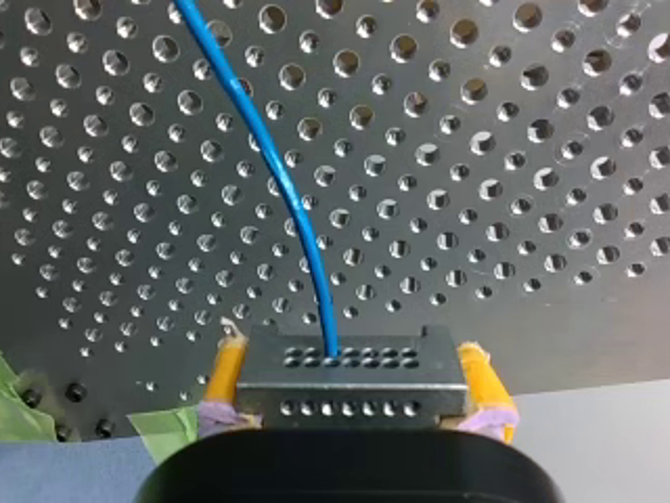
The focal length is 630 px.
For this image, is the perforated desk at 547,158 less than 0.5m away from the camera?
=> Yes.
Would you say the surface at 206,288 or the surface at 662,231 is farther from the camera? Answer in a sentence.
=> Comparing the surface at 662,231 and the surface at 206,288, the more distant object is the surface at 206,288.
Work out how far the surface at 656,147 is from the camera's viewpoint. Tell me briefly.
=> The camera depth at the surface at 656,147 is 0.223m.
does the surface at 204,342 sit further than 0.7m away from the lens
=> No.
